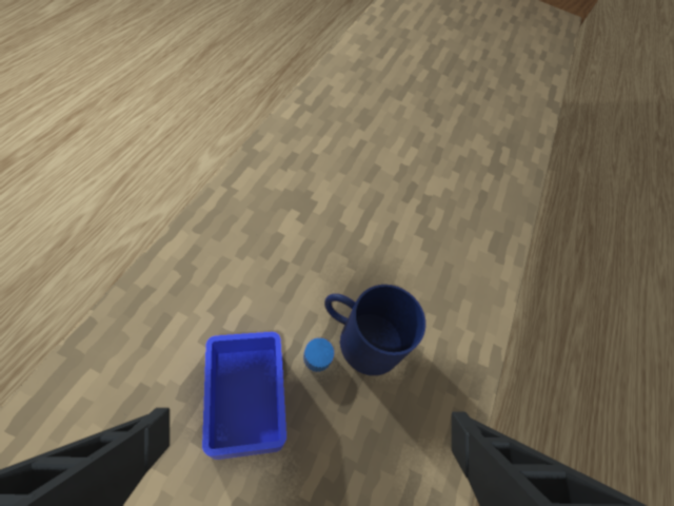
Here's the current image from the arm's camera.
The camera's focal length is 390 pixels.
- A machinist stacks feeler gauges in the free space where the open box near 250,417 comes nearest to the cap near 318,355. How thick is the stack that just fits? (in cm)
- 3.1 centimeters.
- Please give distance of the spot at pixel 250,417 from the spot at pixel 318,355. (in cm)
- 10.7 centimeters.
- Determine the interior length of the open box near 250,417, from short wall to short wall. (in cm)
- 11.2 centimeters.
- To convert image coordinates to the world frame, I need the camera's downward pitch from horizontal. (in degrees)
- 58°.
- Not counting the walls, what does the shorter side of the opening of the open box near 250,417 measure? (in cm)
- 7.2 centimeters.
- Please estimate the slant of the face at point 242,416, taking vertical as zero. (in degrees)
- 90°.
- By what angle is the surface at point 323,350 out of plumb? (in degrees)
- 90°.
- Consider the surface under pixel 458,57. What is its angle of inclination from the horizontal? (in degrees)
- 0°.
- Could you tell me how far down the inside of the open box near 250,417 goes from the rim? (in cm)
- 5.0 centimeters.
